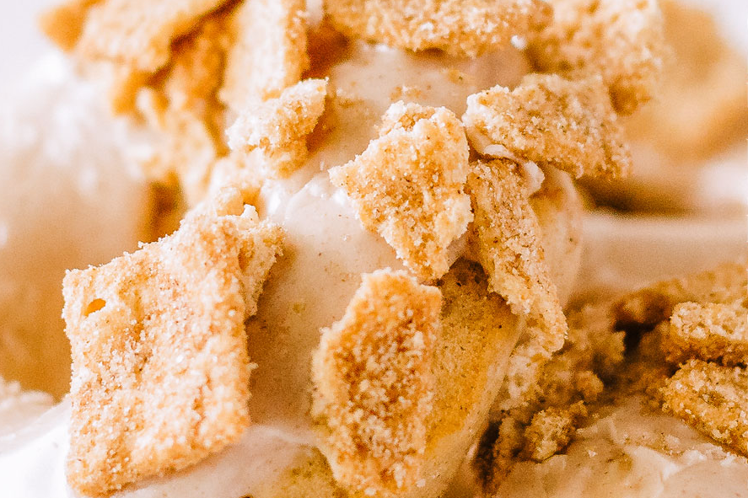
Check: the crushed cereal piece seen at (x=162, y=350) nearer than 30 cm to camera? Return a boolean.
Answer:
true
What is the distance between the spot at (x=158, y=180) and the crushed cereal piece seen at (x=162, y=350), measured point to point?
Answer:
That's roughly 3 cm.
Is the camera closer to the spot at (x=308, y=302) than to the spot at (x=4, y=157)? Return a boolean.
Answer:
true
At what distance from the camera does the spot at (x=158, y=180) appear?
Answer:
Roughly 24 cm.
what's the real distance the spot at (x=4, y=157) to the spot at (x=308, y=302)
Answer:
Looks like 5 cm.
